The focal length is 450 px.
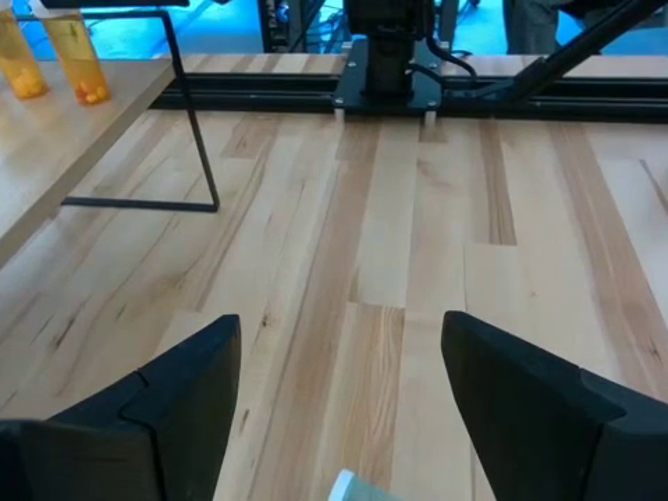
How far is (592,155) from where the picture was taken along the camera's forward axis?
48.7cm

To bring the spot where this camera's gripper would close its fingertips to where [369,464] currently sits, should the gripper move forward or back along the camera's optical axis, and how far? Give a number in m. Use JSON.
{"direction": "forward", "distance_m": 0.158}

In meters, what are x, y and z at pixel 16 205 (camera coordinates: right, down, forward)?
(-0.159, -0.023, 0.213)

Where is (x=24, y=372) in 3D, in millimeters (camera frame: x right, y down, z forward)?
(-231, 91, 316)

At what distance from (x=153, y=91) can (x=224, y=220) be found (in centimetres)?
14.7

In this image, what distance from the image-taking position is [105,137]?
26.6 cm

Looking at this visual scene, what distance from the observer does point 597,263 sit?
37.7 cm

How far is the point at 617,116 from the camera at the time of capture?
528 millimetres

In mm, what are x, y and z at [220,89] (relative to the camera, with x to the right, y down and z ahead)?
(-156, -220, 608)

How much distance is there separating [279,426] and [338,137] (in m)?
0.353

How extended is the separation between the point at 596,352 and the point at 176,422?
326mm

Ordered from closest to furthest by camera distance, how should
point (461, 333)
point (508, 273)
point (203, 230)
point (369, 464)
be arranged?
point (461, 333)
point (369, 464)
point (508, 273)
point (203, 230)

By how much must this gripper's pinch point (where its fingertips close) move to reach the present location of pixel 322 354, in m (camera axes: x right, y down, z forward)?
(-0.011, 0.054, 0.213)

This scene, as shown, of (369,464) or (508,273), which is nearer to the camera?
(369,464)

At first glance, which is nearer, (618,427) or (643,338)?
(618,427)

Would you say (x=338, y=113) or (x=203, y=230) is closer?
(x=203, y=230)

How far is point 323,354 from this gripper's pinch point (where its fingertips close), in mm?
220

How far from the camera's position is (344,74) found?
594mm

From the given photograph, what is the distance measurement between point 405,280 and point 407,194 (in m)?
0.114

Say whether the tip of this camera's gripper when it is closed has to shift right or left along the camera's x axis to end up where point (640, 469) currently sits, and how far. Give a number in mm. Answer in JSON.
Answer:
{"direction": "right", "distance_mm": 34}

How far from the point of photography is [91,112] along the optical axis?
283 mm

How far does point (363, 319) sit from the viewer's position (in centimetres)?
34.4

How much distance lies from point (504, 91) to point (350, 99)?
17.8cm

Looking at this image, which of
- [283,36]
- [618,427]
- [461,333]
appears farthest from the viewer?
[283,36]

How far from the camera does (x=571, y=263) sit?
37.8 centimetres

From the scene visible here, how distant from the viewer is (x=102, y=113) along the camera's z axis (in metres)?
0.281

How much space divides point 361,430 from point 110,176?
400 mm
